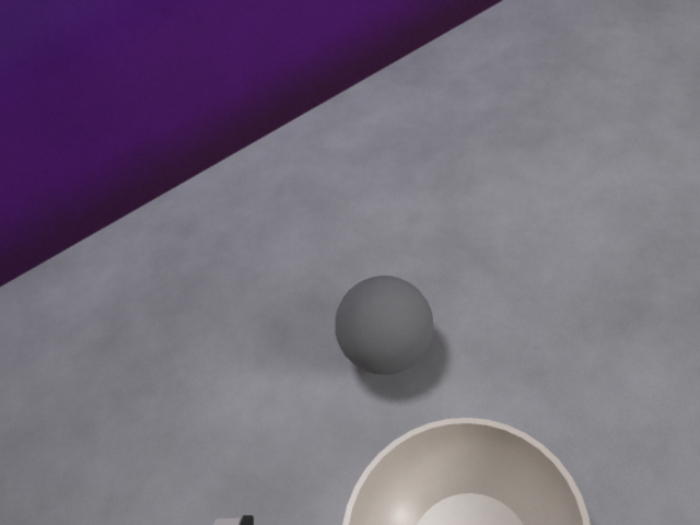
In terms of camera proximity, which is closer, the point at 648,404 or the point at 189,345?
the point at 648,404

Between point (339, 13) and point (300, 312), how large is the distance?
1.278ft

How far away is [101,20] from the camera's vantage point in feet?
2.031

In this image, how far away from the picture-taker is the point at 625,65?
0.543 m

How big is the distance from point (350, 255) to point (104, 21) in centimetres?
31.6

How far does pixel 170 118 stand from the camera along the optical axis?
71.0 cm

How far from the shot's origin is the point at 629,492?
35.4 centimetres

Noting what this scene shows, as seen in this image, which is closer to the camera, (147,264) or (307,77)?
(147,264)

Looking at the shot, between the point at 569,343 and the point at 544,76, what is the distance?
24.3 centimetres

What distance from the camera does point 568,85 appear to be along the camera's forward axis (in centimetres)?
54.3

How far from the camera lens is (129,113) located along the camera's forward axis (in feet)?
2.246

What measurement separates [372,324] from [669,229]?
0.670 ft

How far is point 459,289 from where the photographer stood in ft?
1.483

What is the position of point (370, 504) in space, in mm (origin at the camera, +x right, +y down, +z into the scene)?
(10, 120, 356)

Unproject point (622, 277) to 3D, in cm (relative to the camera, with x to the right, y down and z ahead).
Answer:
(16.6, 0.9, 43.0)

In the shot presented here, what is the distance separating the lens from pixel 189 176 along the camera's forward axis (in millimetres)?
764
